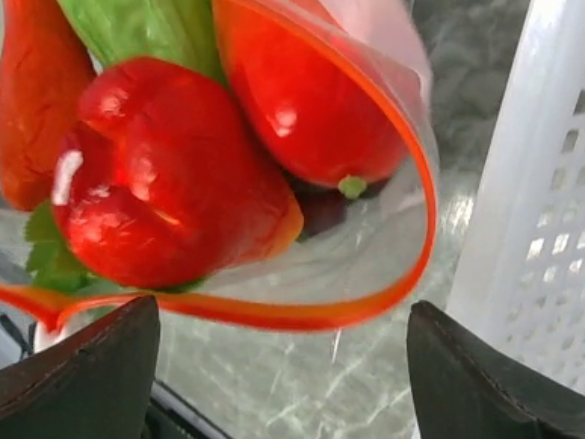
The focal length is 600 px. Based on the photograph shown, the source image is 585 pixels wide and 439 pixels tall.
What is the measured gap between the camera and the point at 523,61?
14.5cm

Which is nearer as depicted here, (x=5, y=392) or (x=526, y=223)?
(x=5, y=392)

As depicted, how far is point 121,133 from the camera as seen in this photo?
0.536 ft

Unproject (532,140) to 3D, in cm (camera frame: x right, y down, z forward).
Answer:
(6.0, -2.0, 14.9)

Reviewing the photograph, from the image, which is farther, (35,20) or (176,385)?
(176,385)

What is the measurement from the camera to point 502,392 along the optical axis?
0.086 m

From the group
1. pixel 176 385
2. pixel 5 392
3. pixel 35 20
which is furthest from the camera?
pixel 176 385

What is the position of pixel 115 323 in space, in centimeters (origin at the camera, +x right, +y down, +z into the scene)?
(-3.7, 2.2, 12.3)

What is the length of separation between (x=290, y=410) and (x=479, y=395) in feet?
1.017

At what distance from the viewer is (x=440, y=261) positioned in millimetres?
289

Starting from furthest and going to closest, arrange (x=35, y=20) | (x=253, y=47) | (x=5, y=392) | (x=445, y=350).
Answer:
(x=35, y=20)
(x=253, y=47)
(x=445, y=350)
(x=5, y=392)

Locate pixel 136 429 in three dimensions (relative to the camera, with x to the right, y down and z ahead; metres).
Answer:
(-0.034, 0.046, 0.130)

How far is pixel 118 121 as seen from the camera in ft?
0.536

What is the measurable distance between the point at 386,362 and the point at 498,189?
0.614ft

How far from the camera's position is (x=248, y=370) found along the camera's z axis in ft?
1.306

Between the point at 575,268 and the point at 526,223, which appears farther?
the point at 575,268

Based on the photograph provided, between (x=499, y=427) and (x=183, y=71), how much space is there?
0.441 feet

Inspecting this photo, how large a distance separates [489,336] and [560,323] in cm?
4.1

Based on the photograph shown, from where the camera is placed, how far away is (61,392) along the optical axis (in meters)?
0.090

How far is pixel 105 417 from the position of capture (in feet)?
0.358

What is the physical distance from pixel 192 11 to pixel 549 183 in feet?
0.381

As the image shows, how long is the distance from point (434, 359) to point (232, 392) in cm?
32.3

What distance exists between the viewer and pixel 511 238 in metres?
0.157
